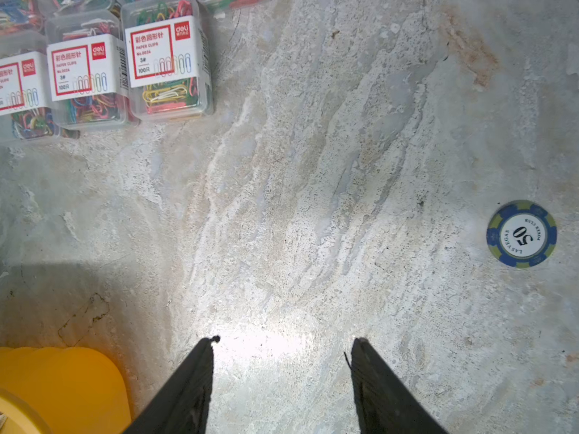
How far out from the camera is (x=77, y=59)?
0.512ft

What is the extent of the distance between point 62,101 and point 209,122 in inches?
3.92

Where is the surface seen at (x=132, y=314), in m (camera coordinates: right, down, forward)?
(-0.128, 0.075, 0.194)

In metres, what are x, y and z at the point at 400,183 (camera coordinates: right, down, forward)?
(0.076, -0.022, 0.172)

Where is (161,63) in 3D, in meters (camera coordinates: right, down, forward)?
(-0.082, -0.092, 0.152)

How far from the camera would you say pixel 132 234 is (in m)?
0.190

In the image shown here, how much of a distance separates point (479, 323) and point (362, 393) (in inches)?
5.37

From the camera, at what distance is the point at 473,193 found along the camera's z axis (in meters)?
0.169

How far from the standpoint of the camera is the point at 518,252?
6.69 inches

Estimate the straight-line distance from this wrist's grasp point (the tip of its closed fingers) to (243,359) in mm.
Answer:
114

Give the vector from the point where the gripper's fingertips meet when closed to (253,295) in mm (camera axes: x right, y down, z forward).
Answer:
(-24, 6, 90)

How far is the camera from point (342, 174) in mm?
174

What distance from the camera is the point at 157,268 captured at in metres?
0.190

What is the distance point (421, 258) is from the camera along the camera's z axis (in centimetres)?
17.5

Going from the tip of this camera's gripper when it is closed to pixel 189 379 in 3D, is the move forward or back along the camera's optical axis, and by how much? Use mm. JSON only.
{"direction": "back", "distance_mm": 22}

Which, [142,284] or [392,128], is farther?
[142,284]

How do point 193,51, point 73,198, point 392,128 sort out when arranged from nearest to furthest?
point 193,51
point 392,128
point 73,198

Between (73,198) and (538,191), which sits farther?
(73,198)

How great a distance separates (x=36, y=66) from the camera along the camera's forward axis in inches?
6.25

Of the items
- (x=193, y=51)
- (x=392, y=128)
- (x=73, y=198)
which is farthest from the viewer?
(x=73, y=198)

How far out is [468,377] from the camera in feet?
0.589

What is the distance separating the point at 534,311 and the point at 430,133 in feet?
0.436

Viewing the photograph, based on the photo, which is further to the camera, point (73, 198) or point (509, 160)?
point (73, 198)

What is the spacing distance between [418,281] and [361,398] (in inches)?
4.28

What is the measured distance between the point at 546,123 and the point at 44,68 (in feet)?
1.106

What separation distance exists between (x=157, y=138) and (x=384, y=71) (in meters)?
0.169

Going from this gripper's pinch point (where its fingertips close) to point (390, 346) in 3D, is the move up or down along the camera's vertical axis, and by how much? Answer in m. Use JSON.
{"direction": "down", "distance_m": 0.038}
